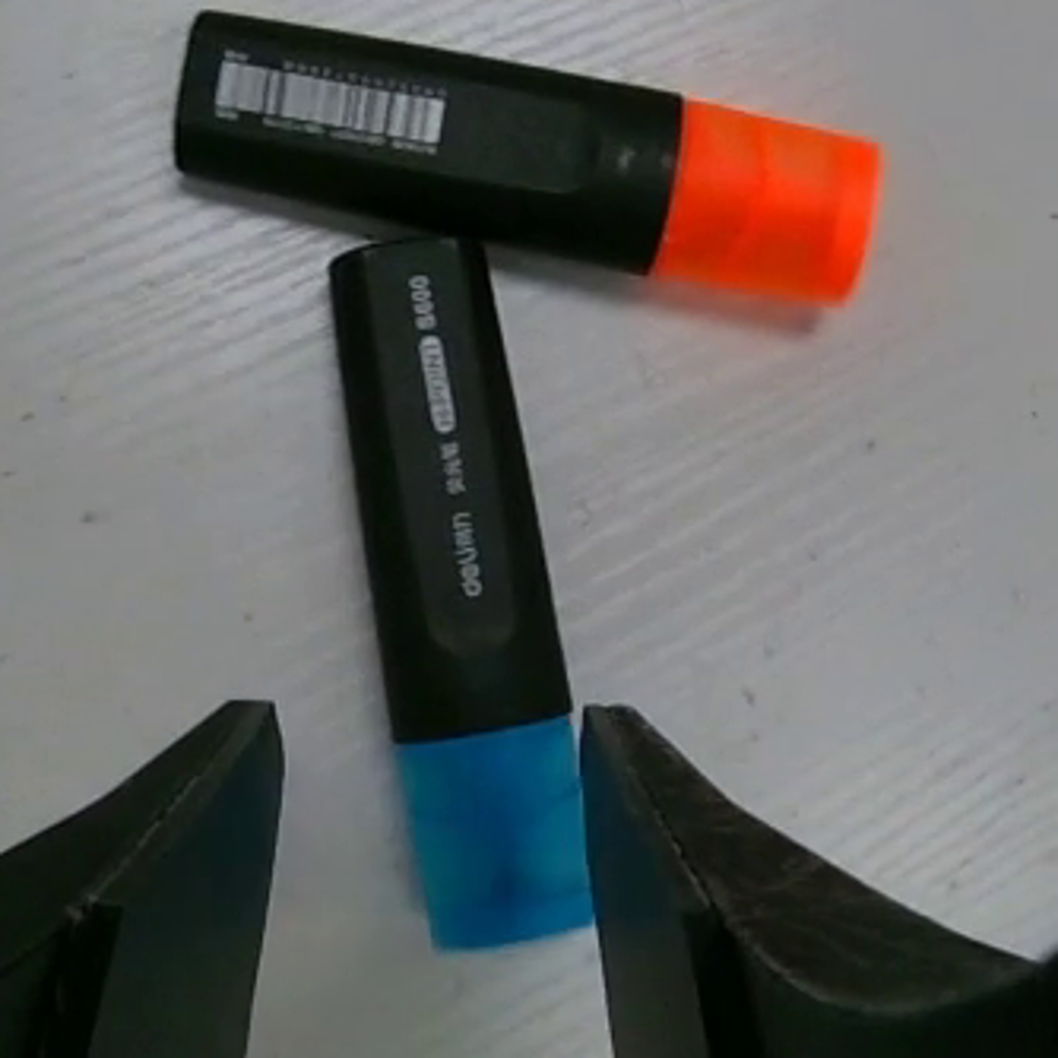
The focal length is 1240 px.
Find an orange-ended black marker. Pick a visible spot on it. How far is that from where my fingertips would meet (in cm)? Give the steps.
Where the fingertips would meet: at (425, 726), depth ≈ 14.9 cm
Orange-ended black marker: at (638, 178), depth ≈ 18.1 cm
Ahead = object depth − fingertip depth = 18.1 − 14.9 = 3.2 cm
Right of the fingertips ≈ 3.0 cm
Down from the fingertips ≈ -7.6 cm
Distance = √(ahead² + right² + down²) = √(3.2² + 3.0² + (-7.6)²) = 8.8 cm
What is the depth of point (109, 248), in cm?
18.7
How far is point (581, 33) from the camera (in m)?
0.196
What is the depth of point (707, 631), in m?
0.201
